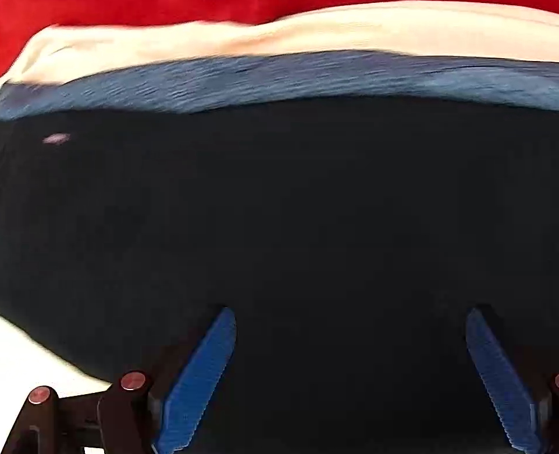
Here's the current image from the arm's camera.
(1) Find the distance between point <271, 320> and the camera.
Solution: 0.145 meters
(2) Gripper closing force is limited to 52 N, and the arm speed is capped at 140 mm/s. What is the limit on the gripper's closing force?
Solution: The gripper's closing force is limited to 52 N.
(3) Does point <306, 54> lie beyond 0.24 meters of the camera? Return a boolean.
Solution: false
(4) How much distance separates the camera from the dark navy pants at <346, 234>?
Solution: 0.150 meters
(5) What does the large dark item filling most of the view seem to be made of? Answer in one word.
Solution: Fabric
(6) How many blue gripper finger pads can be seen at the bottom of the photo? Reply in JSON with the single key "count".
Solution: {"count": 2}
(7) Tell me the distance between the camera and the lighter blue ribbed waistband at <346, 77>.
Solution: 0.173 meters
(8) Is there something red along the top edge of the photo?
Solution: Yes, there is a red area along the top edge.
